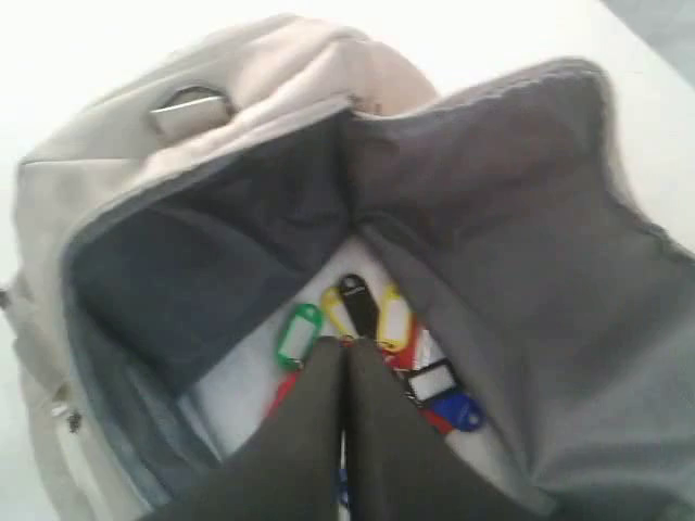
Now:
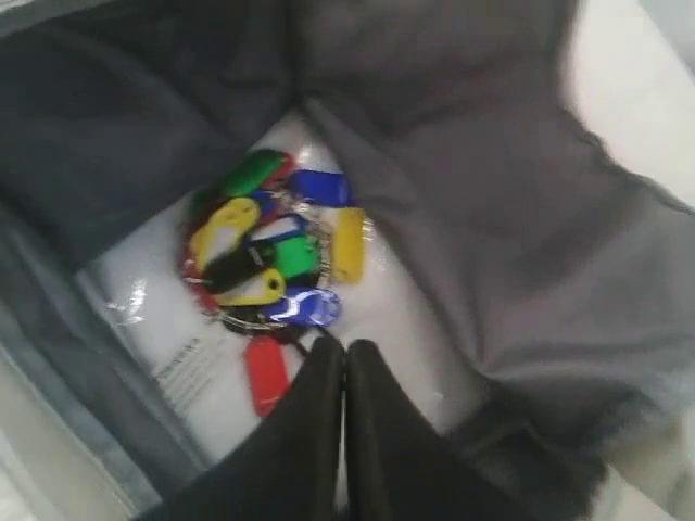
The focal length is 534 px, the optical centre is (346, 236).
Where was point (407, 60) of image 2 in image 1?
[447, 184]
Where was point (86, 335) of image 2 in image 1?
[186, 454]
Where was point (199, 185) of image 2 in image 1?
[275, 311]
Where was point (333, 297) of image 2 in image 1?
hidden
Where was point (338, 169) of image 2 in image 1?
[392, 283]
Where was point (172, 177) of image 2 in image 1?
[251, 309]
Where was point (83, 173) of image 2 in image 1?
[181, 314]
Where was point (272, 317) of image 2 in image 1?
hidden
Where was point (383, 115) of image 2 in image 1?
[433, 232]
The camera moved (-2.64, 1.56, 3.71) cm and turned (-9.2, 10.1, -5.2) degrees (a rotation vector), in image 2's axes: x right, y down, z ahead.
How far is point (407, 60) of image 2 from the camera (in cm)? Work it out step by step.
Same point in image 1: (447, 184)
Lens distortion: small
Without the rotation = (447, 184) rotated by (9.2, -10.1, 5.2) degrees = (361, 102)
Shift in x = 361 - 407 = -46 px
Pixels from centre = 361 - 346 = 15 px
Depth = (focal length * move right - pixels from centre * move ahead) / shift = (534 * (-2.64) - 15 * 3.71) / (-46) = (-1409.76 - 55.65) / (-46) = -1465.41 / (-46) = 31.9 cm
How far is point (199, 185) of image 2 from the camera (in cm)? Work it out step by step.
Same point in image 1: (275, 311)
Lens distortion: small
Without the rotation = (275, 311) rotated by (9.2, -10.1, 5.2) degrees = (174, 215)
Shift in y = 215 - 185 = 30 px
Pixels from centre = 215 - 236 = -21 px
Depth = (focal length * move down - pixels from centre * move ahead) / shift = (534 * 1.56 - (-21) * 3.71) / 30 = (833.04 - (-77.91)) / 30 = 910.95 / 30 = 30.4 cm
